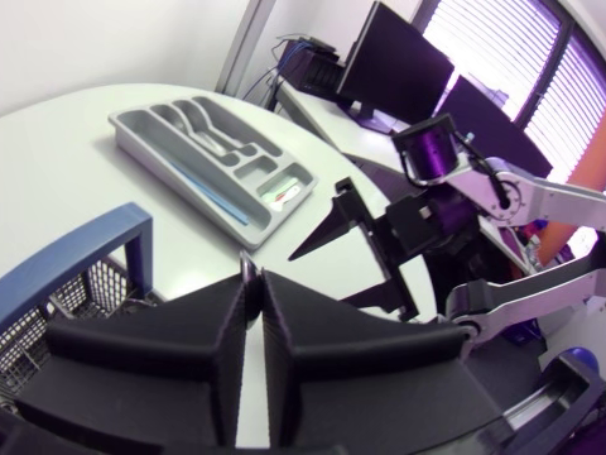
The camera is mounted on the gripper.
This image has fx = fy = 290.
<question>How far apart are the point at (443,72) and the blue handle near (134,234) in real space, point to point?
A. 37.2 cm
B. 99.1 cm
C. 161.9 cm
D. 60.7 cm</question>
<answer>C. 161.9 cm</answer>
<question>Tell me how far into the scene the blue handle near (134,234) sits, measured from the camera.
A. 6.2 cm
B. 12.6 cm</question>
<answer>B. 12.6 cm</answer>
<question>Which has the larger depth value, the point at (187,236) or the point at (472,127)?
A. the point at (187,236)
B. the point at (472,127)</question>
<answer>B. the point at (472,127)</answer>
